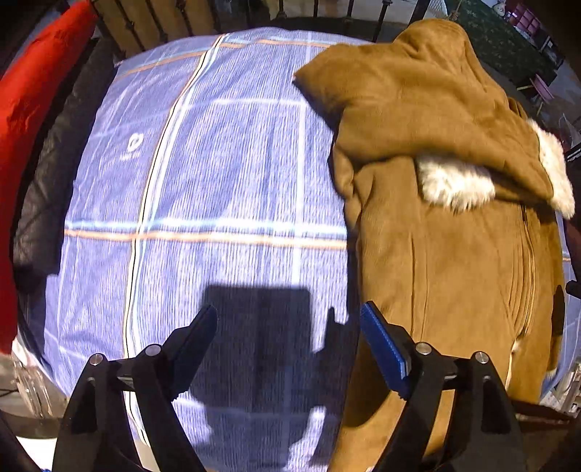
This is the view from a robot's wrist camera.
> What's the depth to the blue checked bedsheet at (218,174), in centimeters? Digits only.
19.8
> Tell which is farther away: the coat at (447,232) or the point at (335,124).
point at (335,124)
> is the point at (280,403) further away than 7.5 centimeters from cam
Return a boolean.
True
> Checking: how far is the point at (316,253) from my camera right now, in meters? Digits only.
0.184
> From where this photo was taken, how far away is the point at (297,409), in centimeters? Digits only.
15.2
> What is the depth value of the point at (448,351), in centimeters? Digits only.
14.1
